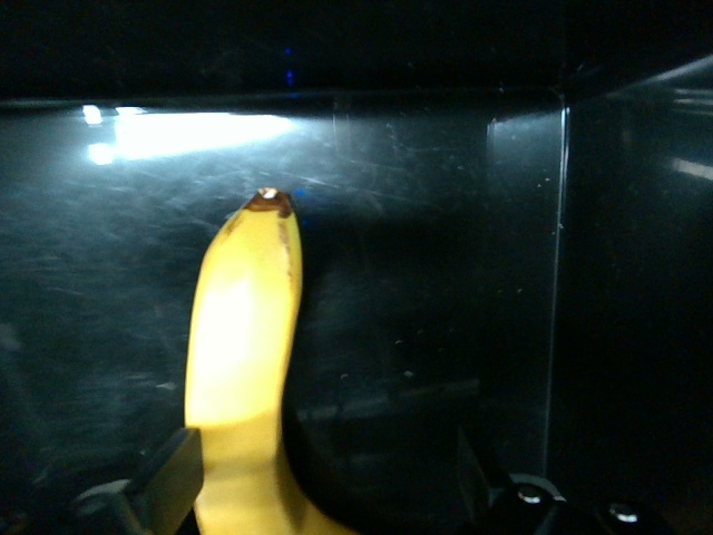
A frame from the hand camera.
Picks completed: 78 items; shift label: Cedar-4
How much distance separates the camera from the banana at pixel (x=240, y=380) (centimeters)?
Around 14.5 centimetres.
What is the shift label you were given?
The shift label is Cedar-4.
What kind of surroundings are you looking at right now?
Shiny, dark walls or panels
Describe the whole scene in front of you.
A single yellow banana rises from the bottom of the view, with parts of my dark gripper visible along the lower edge. Behind it are scuffed, shiny black panels that meet at a corner on the right. A bright light reflects off the panel at the upper left.
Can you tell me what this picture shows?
A yellow banana with a brown tip is near my gripper, in front of dark, glossy panels.
